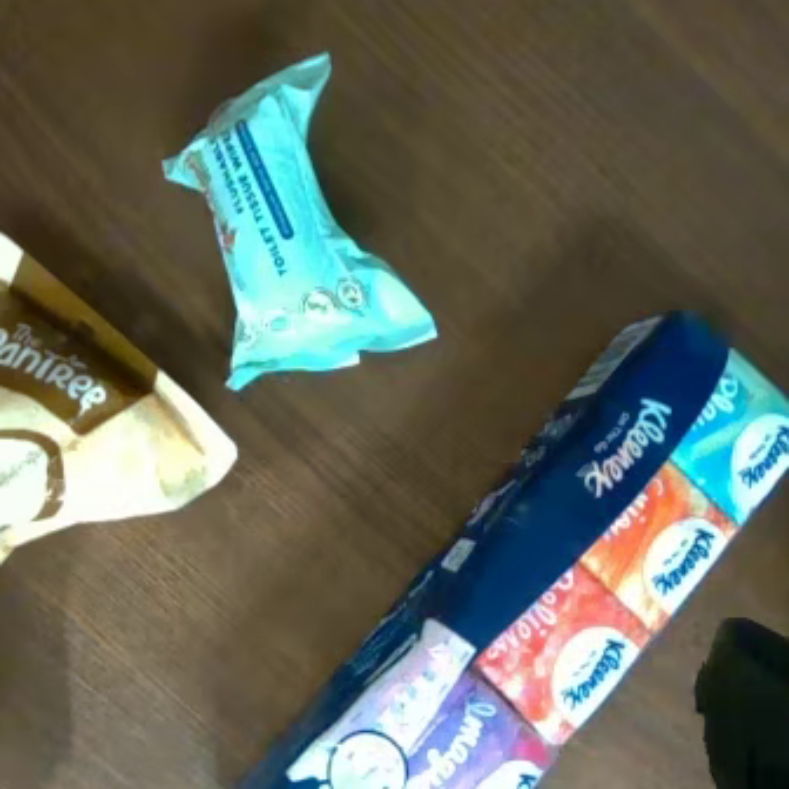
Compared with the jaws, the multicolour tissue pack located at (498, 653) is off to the right.
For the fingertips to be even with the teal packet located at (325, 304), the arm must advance 199 mm.
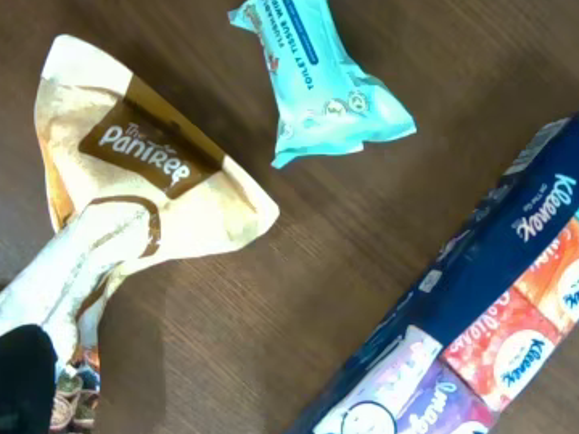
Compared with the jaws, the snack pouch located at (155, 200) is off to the left.
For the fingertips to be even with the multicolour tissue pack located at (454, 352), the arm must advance 128 mm.
